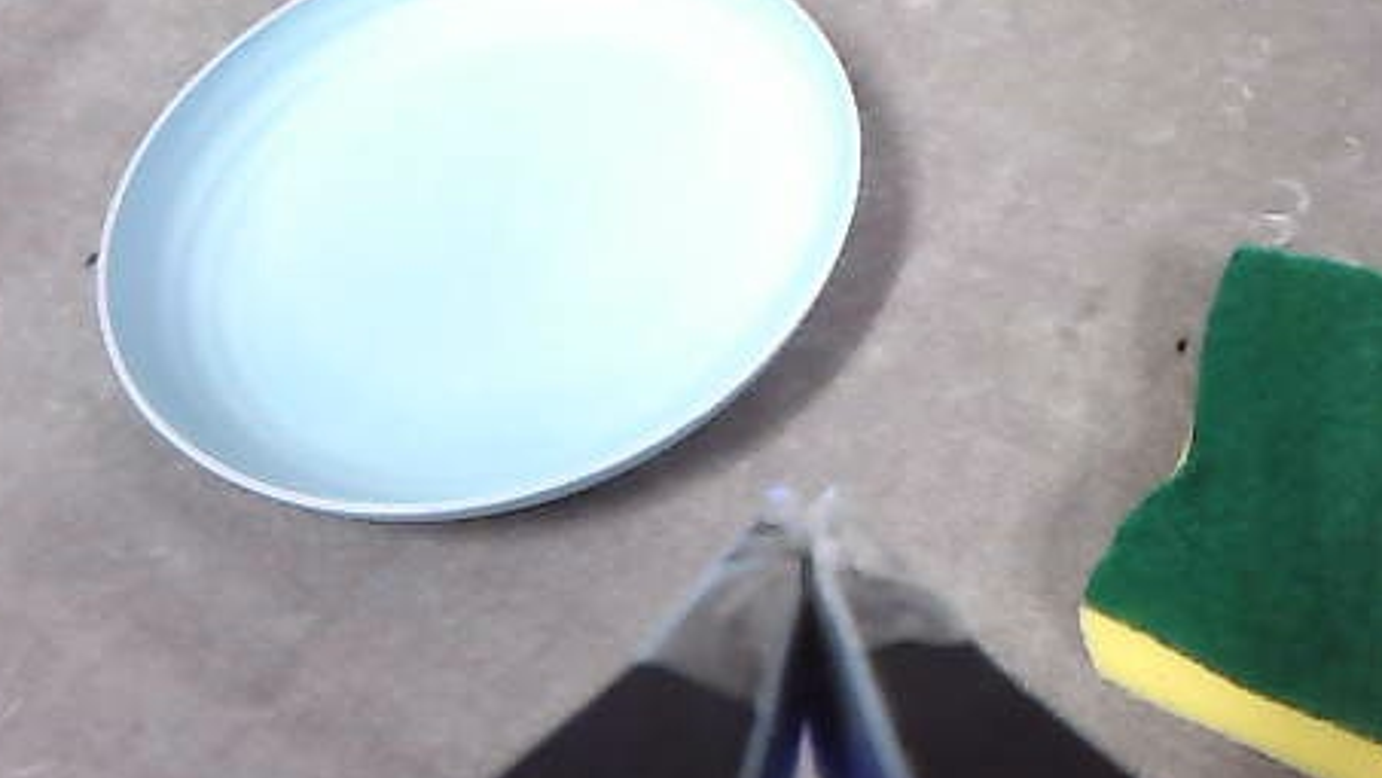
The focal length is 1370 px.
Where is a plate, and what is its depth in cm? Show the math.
Position in the image: (483, 215)
Edges: (109, 348), (853, 101)
Span in pixels = √((853 − 109)² + (348 − 101)²) = 784 px
Physical span ≈ 19.6 cm
Distance from the camera = focal length × physical span / span in pixels = 1370 × 19.6 / 784 = 34.3 cm
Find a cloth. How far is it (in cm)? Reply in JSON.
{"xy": [1319, 504], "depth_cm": 27.5}
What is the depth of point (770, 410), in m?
0.34
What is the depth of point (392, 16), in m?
0.42
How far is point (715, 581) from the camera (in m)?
0.11
